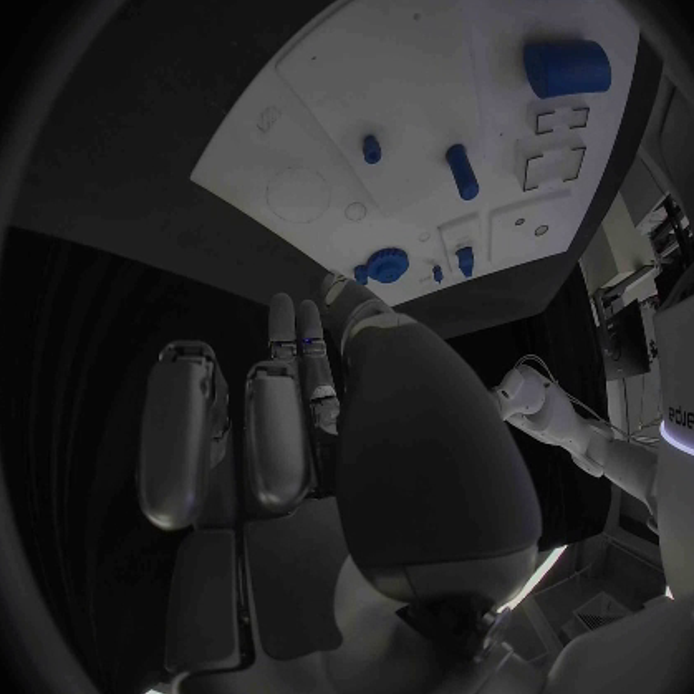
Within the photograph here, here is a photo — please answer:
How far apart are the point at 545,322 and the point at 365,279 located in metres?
1.339

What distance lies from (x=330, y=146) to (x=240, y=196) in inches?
3.53

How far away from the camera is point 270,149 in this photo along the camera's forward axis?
0.148 metres

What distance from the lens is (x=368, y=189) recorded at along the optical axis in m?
0.183

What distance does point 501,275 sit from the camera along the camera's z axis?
1.168 ft

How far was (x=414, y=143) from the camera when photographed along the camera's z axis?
142mm

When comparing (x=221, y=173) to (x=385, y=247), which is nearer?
(x=221, y=173)

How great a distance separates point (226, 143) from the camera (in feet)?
0.436

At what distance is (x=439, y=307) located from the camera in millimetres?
473

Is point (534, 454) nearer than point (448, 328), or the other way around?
point (448, 328)

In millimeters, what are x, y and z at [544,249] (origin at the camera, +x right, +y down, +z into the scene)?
(321, -135, 269)

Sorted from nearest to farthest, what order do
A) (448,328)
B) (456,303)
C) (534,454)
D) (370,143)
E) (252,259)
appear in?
1. (370,143)
2. (252,259)
3. (456,303)
4. (448,328)
5. (534,454)

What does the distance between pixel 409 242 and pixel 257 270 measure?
205mm

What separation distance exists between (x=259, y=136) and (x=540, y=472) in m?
1.683

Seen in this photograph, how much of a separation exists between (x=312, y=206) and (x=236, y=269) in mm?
135

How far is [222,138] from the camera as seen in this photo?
129 millimetres

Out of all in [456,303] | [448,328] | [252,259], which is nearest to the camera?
[252,259]

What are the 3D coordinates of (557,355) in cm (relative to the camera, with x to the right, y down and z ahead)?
(121.7, 1.9, 94.9)

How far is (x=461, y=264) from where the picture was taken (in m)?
0.279

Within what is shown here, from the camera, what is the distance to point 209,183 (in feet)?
0.518

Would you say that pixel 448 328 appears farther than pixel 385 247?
Yes

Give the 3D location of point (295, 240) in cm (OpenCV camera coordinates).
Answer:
(-6.0, -9.9, 24.8)

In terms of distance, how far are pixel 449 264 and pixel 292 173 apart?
0.247 m
